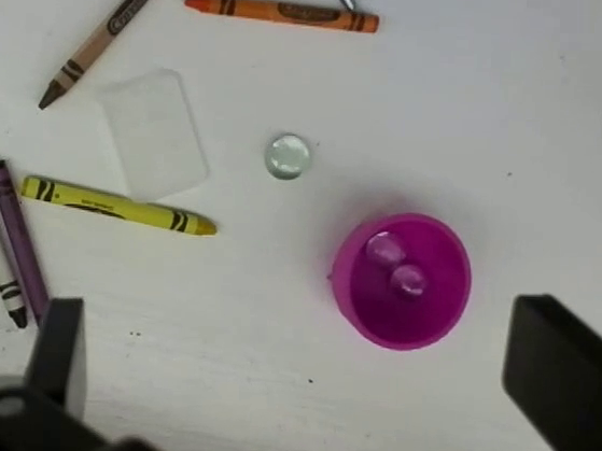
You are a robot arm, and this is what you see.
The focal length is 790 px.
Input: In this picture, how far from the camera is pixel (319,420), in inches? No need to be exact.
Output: 15
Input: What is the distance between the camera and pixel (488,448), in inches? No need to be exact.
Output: 17
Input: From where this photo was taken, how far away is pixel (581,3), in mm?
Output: 413
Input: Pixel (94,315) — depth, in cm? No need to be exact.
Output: 35
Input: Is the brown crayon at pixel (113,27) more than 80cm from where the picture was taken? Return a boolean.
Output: false
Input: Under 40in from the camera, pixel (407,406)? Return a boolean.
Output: true
